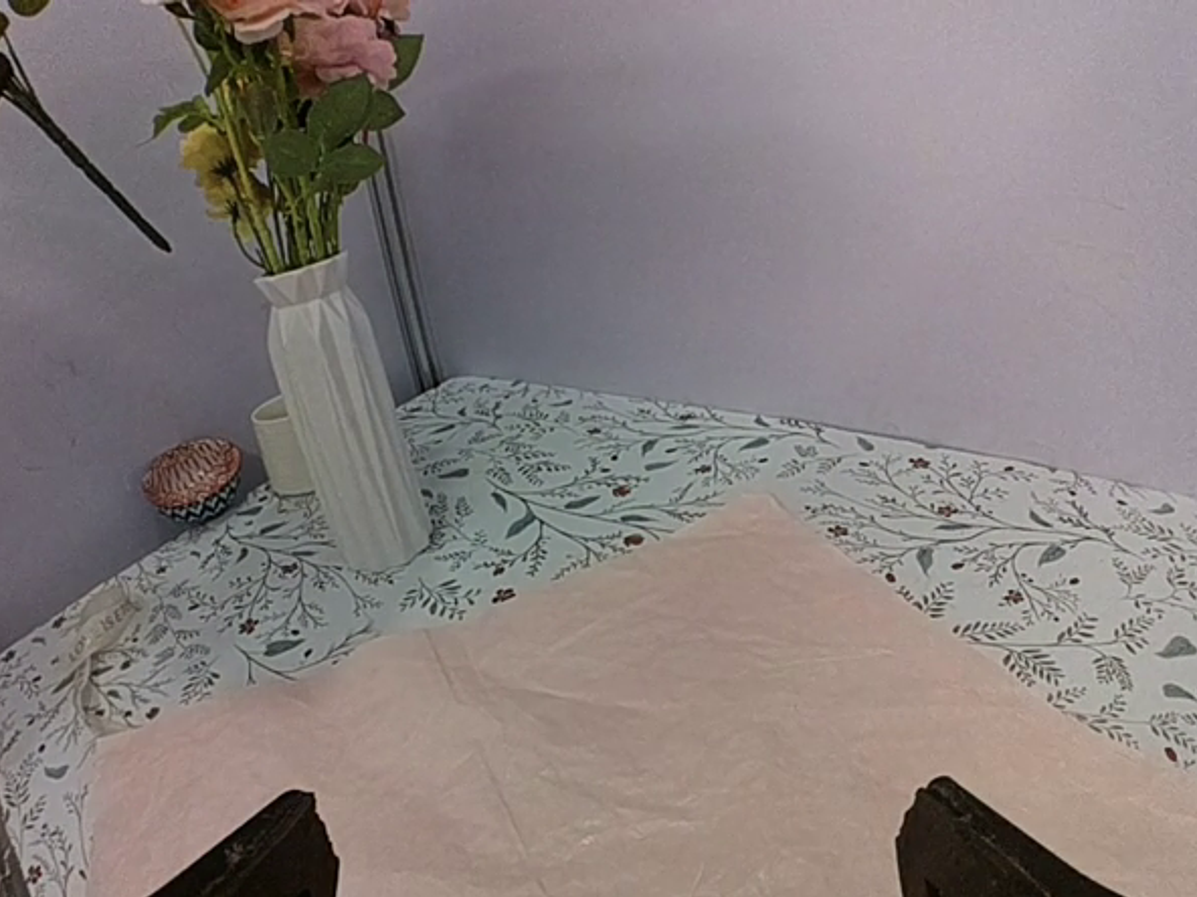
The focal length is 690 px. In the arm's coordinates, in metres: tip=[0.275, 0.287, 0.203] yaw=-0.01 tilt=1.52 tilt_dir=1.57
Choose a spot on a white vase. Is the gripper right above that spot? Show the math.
White vase: pixel (328, 364)
Spot straight below the gripper: below the picture
Offset right in the picture ≈ -0.195 m
Offset up in the picture ≈ 0.372 m
Picture right, in the arm's axes = (cos(yaw), sin(yaw)) = (cos(-0.01), sin(-0.01)) = (1.000, -0.010)
Picture up, in the arm's axes = (-sin(yaw), cos(yaw)) = (0.010, 1.000)
Move = offset right × picture right + offset up × picture up = -0.195 × (1.000, -0.010) + 0.372 × (0.010, 1.000) = (-0.191, 0.374) m
Goal = tip + move = (0.275, 0.287) + (-0.191, 0.374) = (0.084, 0.661) m
Length of the move = √((-0.191)² + 0.374²) = 0.420 m
Lined up (within 0.02 m)? 0.420 ≥ 0.02, so no
